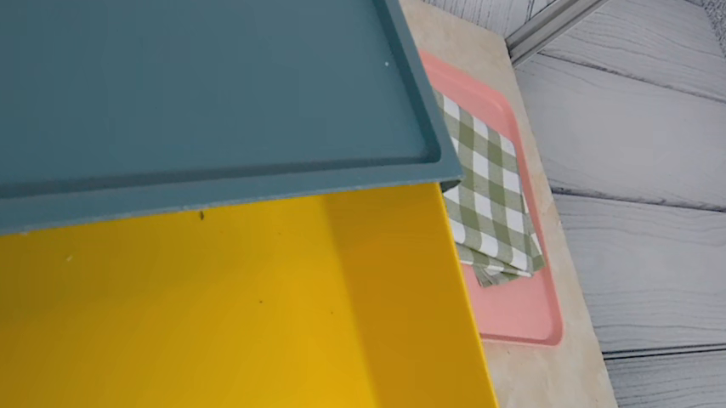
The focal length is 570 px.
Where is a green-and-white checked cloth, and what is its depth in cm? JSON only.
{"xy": [496, 237], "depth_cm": 60.1}
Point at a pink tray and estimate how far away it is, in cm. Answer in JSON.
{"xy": [518, 312], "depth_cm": 60.8}
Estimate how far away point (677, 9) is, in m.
0.685
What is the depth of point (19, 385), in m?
0.161
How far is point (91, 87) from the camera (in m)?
0.128
